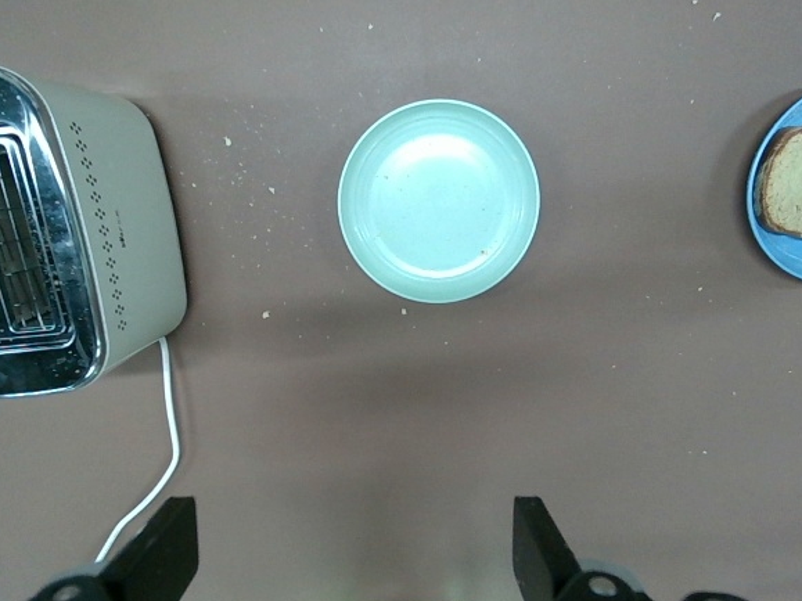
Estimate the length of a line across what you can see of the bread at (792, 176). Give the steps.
True size ≈ 10.0 cm
Opposite edges: (792, 128), (792, 234)
Apparent size = 234 − 128 = 106 px
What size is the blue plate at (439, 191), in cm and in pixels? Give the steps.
True size ≈ 19.9 cm
Opposite edges: (439, 100), (439, 302)
Apparent size = 302 − 100 = 202 px
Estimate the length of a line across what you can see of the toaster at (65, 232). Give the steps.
True size ≈ 23.9 cm
Opposite edges: (65, 86), (65, 389)
Apparent size = 389 − 86 = 303 px
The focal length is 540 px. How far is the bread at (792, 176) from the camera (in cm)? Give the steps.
Distance = focal length × true size ÷ apparent size = 540 × 10.0 ÷ 106 = 50.9 cm
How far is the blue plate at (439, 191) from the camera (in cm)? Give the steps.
Distance = focal length × true size ÷ apparent size = 540 × 19.9 ÷ 202 = 53.2 cm
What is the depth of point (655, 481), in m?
0.62
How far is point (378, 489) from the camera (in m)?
0.64
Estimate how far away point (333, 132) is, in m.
0.54
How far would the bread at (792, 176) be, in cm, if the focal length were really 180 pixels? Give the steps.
Distance = focal length × true size ÷ apparent size = 180 × 10.0 ÷ 106 = 17.0 cm
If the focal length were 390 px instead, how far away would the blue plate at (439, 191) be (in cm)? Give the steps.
Distance = focal length × true size ÷ apparent size = 390 × 19.9 ÷ 202 = 38.4 cm
